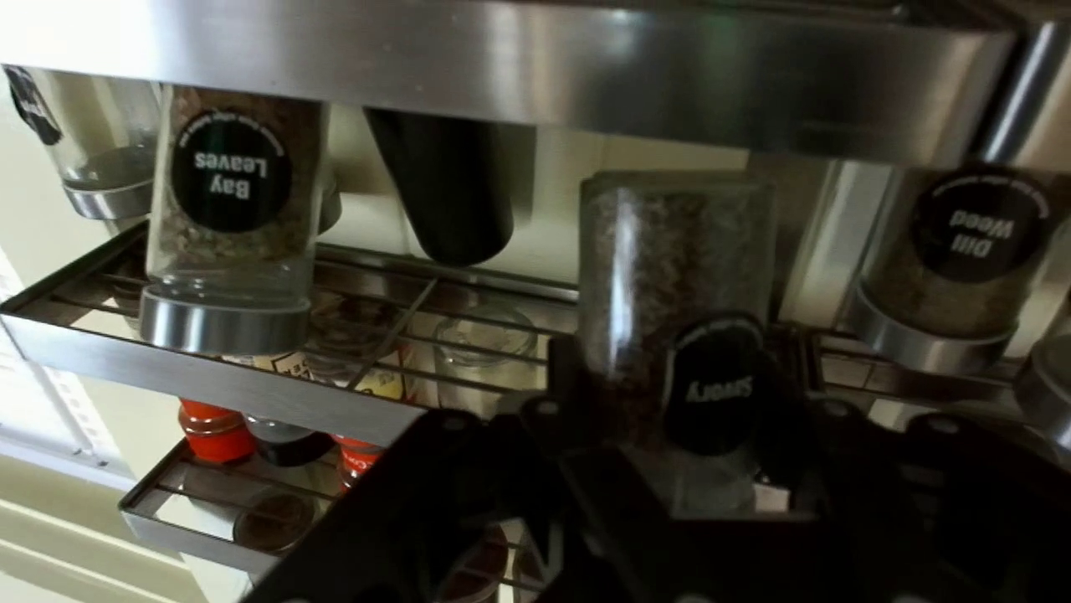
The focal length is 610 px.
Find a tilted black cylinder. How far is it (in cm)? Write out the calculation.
Pixel: (451, 193)
Opposite edges: (399, 195), (497, 155)
Size in the image = √((497 − 399)² + (195 − 155)²) = 106 px
Actual size ≈ 3.5 cm
Distance = focal length × actual size ÷ size in the image = 610 × 3.5 ÷ 106 = 20.1 cm
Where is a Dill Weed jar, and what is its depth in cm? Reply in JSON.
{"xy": [955, 250], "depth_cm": 15.8}
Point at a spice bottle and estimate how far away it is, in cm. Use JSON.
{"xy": [653, 276], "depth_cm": 12.7}
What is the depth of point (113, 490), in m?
0.70
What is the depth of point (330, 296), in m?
0.27
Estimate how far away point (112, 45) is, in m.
0.15
